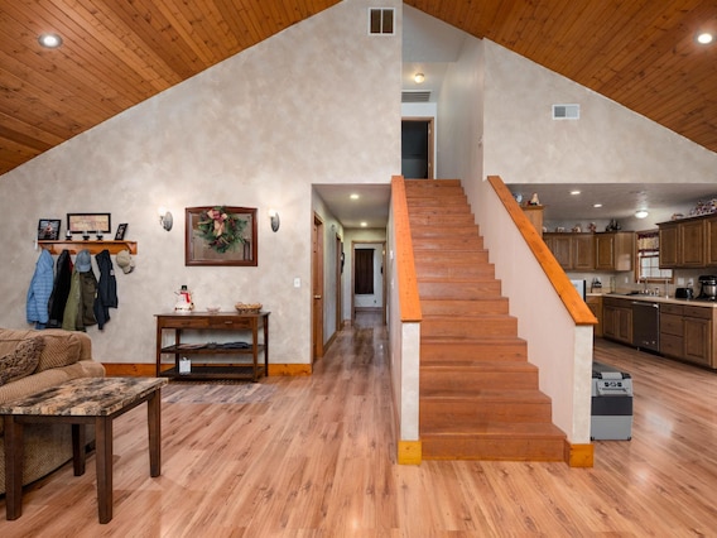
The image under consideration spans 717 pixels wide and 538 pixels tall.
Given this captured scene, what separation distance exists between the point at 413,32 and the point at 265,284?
4.43 metres

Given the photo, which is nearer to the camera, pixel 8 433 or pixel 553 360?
pixel 8 433

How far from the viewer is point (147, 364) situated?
16.7 feet

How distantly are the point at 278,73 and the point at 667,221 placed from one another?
6.19 metres

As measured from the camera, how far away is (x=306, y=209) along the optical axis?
16.5 feet

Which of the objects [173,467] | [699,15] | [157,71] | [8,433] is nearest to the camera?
[8,433]

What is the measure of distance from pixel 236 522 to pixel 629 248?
8.01 m

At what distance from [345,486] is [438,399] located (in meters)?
0.94

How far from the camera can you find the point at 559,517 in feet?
6.85

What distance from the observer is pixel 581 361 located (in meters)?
2.60

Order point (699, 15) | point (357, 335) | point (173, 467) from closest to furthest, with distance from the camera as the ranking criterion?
point (173, 467) < point (699, 15) < point (357, 335)

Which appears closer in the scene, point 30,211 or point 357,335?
point 30,211

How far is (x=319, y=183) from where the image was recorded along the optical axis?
5034mm

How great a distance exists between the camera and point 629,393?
2969 millimetres

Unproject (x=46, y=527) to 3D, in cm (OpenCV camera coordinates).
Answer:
(-156, 130, 208)

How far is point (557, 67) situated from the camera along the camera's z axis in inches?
182

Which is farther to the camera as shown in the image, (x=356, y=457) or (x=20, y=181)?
(x=20, y=181)

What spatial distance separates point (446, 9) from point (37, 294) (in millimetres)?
6078

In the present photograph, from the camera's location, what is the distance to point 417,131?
31.1ft

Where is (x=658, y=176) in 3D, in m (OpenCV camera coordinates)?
(3.57, -1.10, 4.65)

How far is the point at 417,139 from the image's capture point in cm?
974

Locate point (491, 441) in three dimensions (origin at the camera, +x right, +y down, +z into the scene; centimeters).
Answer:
(93, 119, 276)

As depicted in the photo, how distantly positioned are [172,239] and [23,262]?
1864mm
